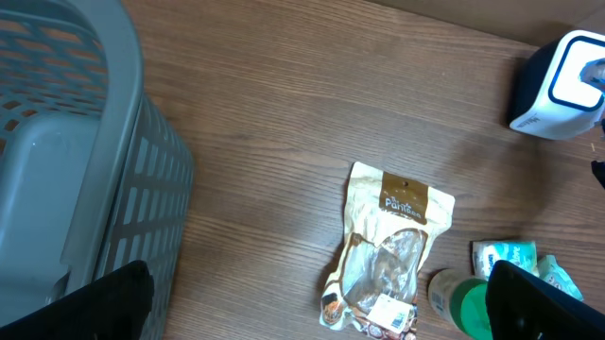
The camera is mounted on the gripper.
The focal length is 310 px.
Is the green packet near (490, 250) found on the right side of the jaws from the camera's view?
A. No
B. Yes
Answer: B.
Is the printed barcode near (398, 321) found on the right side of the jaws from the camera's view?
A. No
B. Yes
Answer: B.
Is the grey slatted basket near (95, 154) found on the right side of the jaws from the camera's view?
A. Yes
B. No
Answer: B.
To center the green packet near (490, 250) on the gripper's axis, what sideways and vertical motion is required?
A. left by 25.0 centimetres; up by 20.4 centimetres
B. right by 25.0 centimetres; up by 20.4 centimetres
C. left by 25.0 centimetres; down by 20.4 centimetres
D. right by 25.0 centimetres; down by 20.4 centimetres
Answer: D.
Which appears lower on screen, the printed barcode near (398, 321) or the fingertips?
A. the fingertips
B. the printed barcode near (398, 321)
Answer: B.
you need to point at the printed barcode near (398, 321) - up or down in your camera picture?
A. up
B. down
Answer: B.
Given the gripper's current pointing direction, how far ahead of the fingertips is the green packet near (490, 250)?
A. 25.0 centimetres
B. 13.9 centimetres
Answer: A.
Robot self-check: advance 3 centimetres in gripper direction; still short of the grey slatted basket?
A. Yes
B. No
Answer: A.
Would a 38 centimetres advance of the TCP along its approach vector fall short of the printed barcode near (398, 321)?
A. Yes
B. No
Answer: B.
